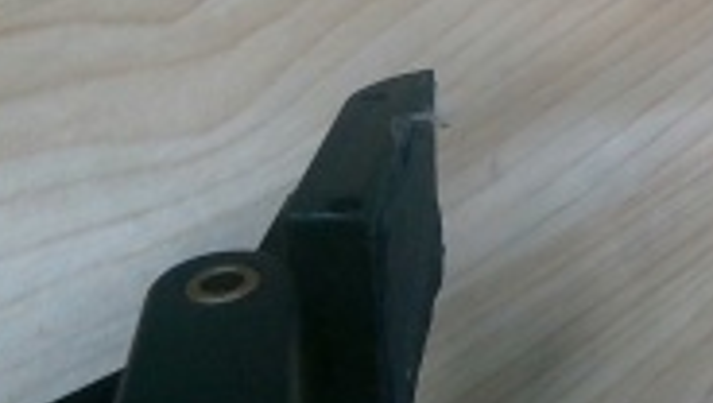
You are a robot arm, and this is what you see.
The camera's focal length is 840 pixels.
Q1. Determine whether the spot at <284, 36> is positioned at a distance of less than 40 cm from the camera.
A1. yes

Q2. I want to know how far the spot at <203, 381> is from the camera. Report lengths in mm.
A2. Depth: 65 mm.

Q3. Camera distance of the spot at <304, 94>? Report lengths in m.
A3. I'd say 0.157 m.

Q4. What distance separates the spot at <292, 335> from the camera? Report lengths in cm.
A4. It's about 6.9 cm away.

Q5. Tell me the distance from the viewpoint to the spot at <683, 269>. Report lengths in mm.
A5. About 140 mm.

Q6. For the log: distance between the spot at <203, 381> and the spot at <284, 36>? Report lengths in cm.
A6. Around 10.7 cm, point to point.

